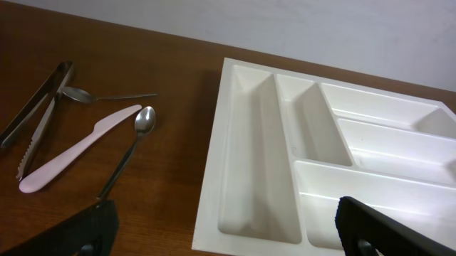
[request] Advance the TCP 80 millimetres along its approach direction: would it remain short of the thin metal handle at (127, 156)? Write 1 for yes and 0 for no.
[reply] 1
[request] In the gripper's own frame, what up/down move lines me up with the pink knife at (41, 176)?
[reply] down 74 millimetres
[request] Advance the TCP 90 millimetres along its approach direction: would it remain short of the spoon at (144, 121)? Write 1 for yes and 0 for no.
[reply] 1
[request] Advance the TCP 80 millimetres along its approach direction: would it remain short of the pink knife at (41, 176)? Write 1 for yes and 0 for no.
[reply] 1
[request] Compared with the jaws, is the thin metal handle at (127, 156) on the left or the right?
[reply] left
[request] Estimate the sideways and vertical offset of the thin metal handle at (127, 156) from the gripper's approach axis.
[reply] left 123 millimetres, then down 80 millimetres
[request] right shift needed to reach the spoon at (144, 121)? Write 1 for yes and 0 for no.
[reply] 0
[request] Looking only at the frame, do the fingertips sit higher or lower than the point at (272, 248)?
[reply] higher
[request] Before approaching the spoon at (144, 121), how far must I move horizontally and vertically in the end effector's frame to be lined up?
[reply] left 111 millimetres, then down 55 millimetres
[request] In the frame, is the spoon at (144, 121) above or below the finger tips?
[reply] above
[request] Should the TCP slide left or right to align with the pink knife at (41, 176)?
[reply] left
